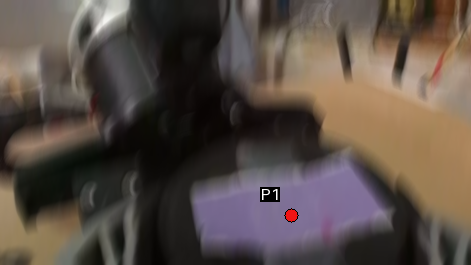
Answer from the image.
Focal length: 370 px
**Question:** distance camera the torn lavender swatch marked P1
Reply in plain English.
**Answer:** Depth: 99 millimetres.

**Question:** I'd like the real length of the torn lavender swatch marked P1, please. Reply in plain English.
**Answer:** It comes to about 52 millimetres.

